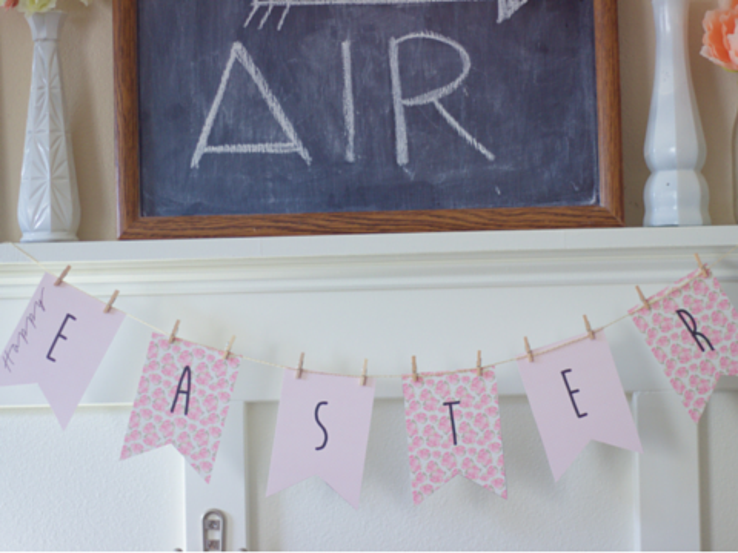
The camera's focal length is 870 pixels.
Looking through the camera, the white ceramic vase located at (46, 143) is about 36.1 inches away.
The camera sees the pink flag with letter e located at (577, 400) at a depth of 34.5 inches.
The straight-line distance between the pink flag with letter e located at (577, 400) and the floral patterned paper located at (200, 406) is 15.0 inches.
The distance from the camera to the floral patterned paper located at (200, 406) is 35.0 inches.
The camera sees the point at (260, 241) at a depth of 34.9 inches.
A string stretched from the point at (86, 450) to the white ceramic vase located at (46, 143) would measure 13.2 inches.
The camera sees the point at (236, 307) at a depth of 36.8 inches.
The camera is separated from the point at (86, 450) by 37.9 inches.
